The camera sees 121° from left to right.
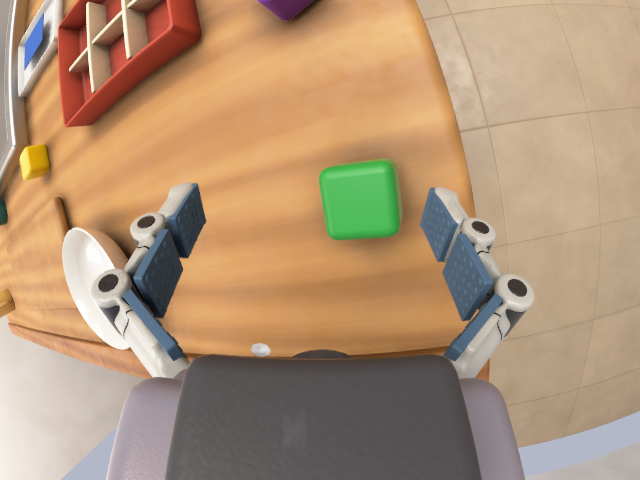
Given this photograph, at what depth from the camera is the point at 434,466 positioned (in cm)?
2.1

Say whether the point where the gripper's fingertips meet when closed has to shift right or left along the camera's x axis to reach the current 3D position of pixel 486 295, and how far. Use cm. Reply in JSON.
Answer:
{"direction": "right", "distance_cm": 6.4}

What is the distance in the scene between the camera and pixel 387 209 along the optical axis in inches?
7.17

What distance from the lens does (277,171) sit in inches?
9.84

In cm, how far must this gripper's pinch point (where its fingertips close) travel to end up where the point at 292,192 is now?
11.6

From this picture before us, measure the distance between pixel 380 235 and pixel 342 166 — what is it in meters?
0.050

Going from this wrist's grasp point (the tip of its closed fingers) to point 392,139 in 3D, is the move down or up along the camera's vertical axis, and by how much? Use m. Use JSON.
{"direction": "up", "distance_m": 0.058}

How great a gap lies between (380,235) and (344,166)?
49 mm

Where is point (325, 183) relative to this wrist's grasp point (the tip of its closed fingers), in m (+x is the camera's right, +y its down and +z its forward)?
(0.006, -0.018, 0.050)

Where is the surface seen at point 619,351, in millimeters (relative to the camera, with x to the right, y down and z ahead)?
(1526, 568, 924)

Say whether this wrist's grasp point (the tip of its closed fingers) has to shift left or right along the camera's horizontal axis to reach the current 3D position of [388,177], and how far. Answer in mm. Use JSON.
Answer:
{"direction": "right", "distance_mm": 44}

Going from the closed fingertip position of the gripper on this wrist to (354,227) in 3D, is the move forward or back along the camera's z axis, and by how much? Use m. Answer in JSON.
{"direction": "forward", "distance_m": 0.053}

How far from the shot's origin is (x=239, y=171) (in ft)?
0.856

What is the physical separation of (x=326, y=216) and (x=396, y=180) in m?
0.051

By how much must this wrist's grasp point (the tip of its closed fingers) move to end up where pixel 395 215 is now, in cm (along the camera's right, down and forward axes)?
(5.0, 0.2, 4.5)

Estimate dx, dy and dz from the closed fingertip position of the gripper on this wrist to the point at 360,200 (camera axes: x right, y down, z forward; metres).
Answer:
(0.028, -0.007, 0.046)

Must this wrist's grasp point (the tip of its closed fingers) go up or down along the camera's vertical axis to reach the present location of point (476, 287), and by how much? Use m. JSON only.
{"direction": "down", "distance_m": 0.034}

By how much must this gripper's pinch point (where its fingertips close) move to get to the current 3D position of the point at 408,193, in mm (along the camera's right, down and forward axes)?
(70, -18, 84)

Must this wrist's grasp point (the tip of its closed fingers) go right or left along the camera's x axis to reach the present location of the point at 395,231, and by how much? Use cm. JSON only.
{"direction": "right", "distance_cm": 5.0}

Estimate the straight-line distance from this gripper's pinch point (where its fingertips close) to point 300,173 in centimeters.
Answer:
11.3
